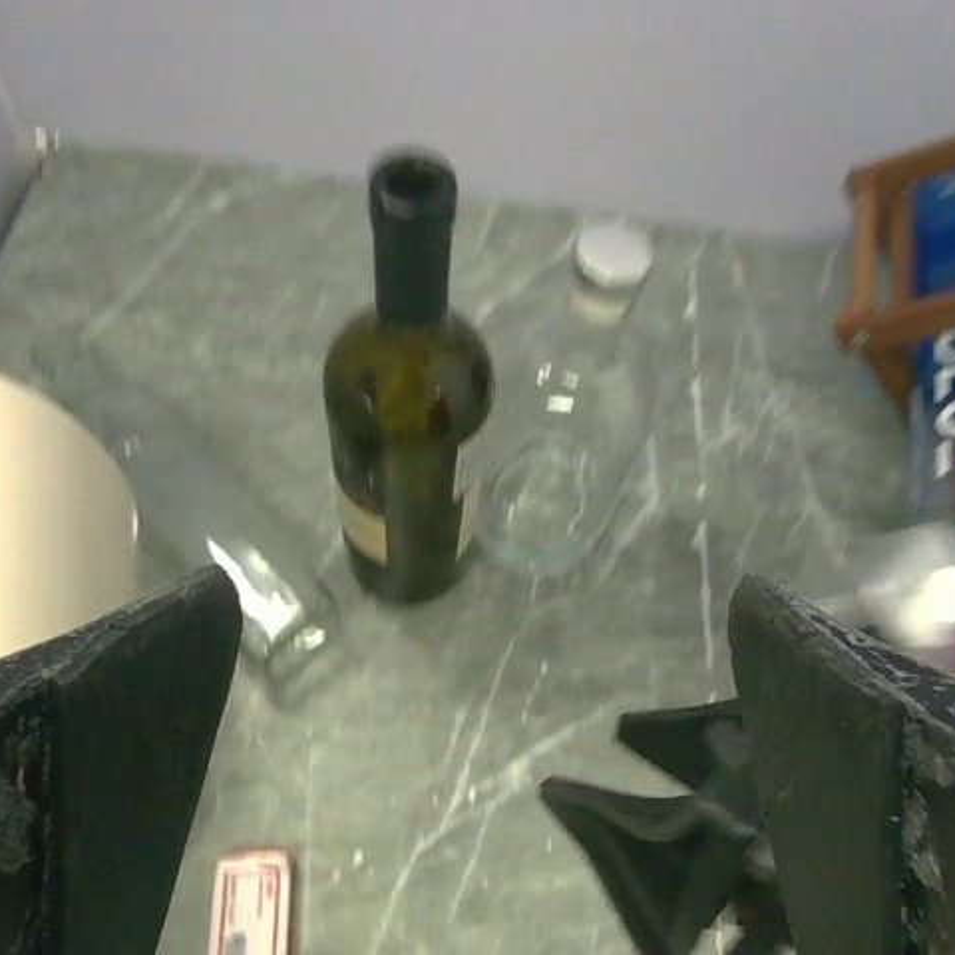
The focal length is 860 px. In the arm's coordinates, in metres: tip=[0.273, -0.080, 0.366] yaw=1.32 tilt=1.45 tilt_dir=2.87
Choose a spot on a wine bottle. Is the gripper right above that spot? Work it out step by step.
Wine bottle: pixel (408, 438)
Going straight down, the gripper lands at: (408, 870)
Gap right in the image ≈ -0.017 m
Gap up in the image ≈ 0.140 m
Image right, in the arm's axes = (cos(yaw), sin(yaw)) = (cos(1.32), sin(1.32)) = (0.248, 0.969)
Image up, in the arm's axes = (-sin(yaw), cos(yaw)) = (-0.969, 0.248)
Move = gap right × image right + gap up × image up = -0.017 × (0.248, 0.969) + 0.140 × (-0.969, 0.248) = (-0.140, 0.018) m
New position = tip + move = (0.273, -0.080) + (-0.140, 0.018) = (0.133, -0.062) m
Distance to move = √((-0.140)² + 0.018²) = 0.141 m
Lined up (within 0.02 m)? 0.141 ≥ 0.02, so no
